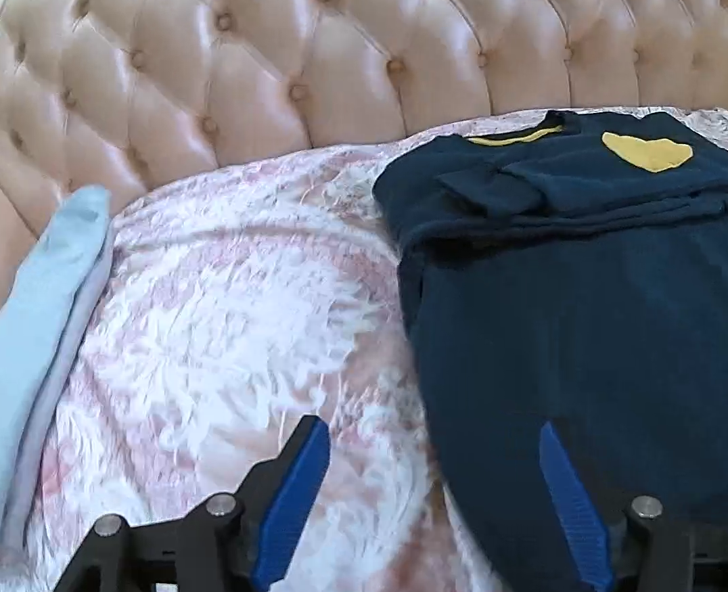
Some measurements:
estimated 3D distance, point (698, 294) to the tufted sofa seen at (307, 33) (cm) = 52.0
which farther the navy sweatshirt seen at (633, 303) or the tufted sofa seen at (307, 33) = tufted sofa
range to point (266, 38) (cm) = 46.4
